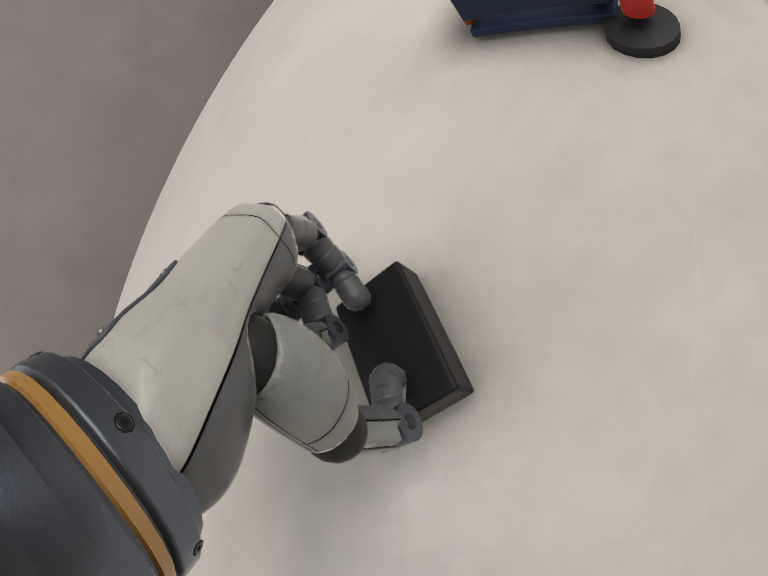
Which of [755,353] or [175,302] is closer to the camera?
[175,302]

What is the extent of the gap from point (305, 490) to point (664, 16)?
0.367 metres

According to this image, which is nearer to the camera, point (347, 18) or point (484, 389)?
point (484, 389)

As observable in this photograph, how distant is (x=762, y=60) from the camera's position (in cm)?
12.5

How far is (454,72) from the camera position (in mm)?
256

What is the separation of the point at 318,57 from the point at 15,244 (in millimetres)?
1466

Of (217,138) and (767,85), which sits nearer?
(767,85)

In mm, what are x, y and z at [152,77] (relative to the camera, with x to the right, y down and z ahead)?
(-990, -900, 1330)

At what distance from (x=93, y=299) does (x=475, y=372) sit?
5.522 ft

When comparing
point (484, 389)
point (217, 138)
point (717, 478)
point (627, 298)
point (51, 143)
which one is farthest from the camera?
point (51, 143)

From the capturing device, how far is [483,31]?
0.790 ft

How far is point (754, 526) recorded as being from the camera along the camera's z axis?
0.086 m

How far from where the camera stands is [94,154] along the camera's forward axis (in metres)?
1.225

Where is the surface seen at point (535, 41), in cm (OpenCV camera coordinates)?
(10.4, -16.9, 22.3)

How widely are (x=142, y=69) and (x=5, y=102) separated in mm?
610

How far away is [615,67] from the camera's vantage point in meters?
0.183

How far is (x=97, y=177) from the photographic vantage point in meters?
1.257

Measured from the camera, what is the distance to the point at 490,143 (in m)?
0.219

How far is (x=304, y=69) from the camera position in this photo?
1.297 feet

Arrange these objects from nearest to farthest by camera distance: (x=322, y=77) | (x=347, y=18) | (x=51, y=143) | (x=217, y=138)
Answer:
(x=322, y=77), (x=347, y=18), (x=217, y=138), (x=51, y=143)

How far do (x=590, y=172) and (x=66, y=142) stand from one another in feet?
5.615

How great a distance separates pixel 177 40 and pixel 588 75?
1847 millimetres

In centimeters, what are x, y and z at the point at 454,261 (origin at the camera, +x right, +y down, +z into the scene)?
(3.8, -1.4, 20.9)
